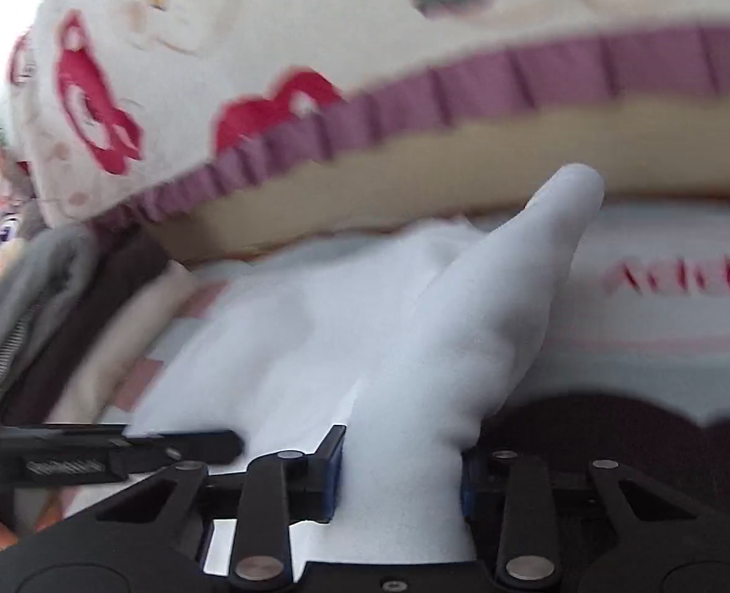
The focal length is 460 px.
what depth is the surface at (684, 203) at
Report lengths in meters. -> 0.235m
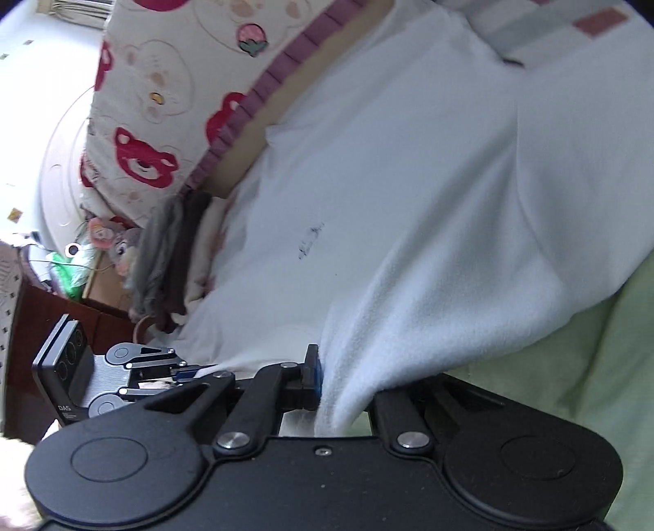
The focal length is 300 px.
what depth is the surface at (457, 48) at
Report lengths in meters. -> 0.251m
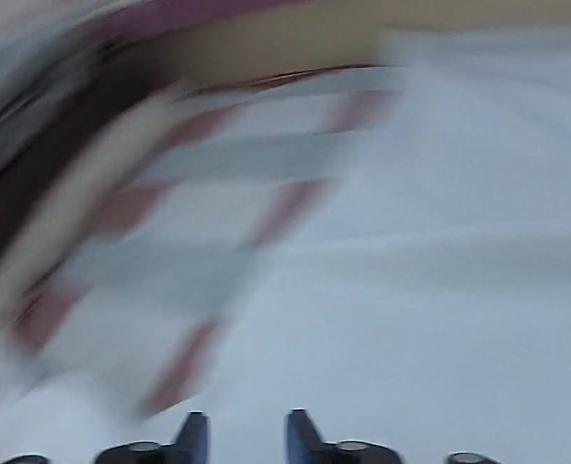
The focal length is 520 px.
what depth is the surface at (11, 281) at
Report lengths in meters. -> 0.378m
